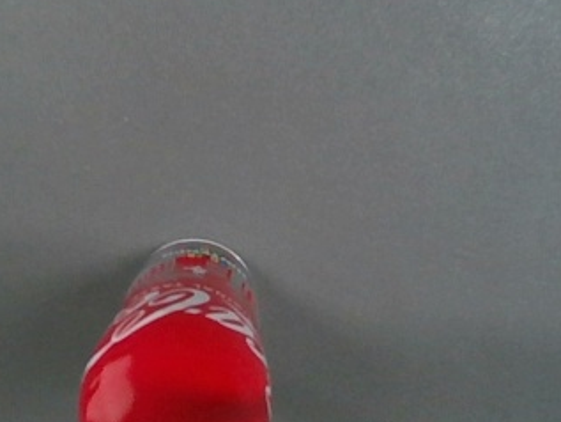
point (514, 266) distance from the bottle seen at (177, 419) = 196 mm.
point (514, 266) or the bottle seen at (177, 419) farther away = Point (514, 266).
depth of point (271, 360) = 298 mm.
